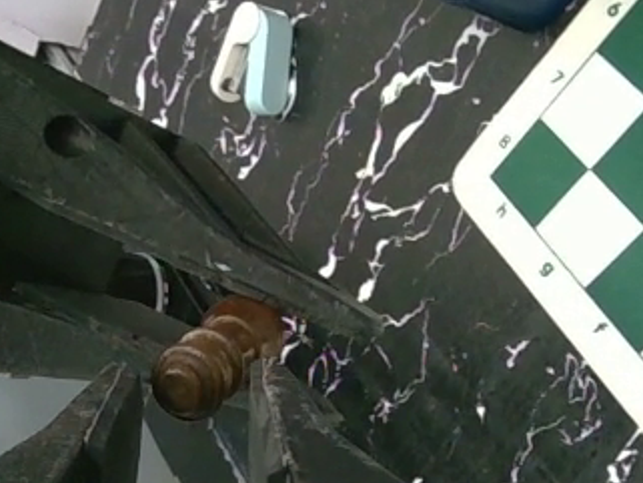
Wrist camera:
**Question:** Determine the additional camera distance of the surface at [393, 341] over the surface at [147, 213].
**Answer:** 29.4 centimetres

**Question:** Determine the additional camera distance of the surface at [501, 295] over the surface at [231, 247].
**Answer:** 24.1 centimetres

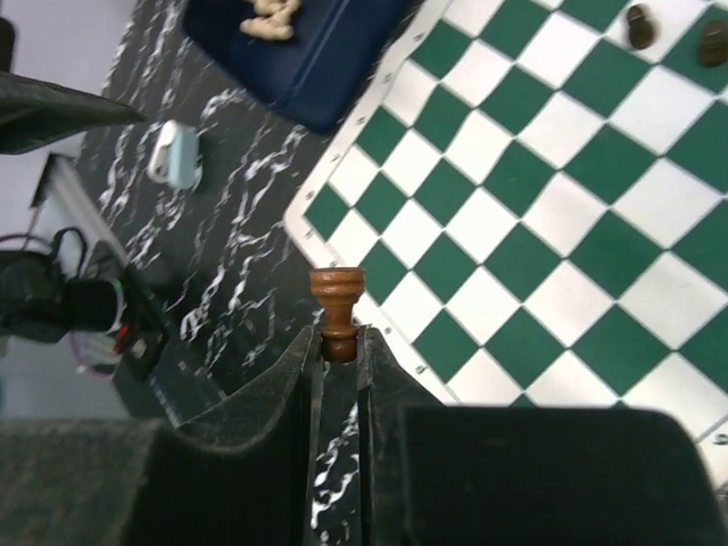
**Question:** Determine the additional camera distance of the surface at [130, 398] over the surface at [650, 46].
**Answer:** 28.5 centimetres

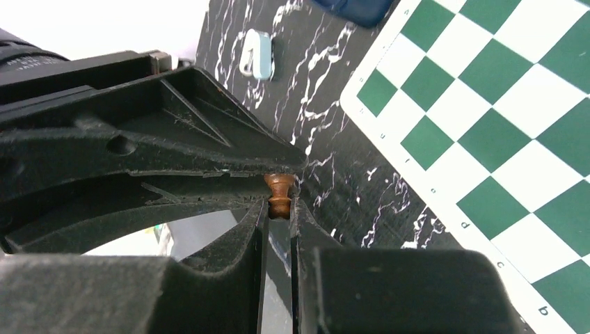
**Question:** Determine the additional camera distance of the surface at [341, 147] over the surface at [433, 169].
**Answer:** 8.3 centimetres

